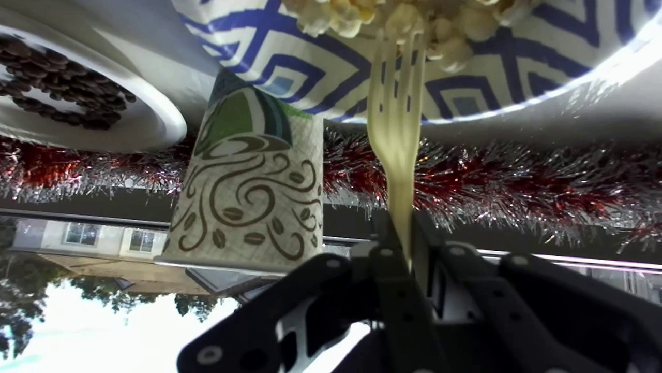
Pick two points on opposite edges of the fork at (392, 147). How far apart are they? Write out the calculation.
Actual span ≈ 2.0 cm
Opposite edges: (371, 146), (417, 149)
Apparent span = √((417 − 371)² + (149 − 146)²) = 46 px
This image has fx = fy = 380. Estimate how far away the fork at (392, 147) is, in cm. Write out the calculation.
Distance from the camera = focal length × actual span ÷ apparent span = 380 × 2.0 ÷ 46 = 16.5 cm
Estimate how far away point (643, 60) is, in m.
0.185
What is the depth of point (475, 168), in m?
0.290
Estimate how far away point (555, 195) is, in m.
0.281
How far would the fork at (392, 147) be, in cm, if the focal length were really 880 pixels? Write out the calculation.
Distance from the camera = focal length × actual span ÷ apparent span = 880 × 2.0 ÷ 46 = 38.3 cm
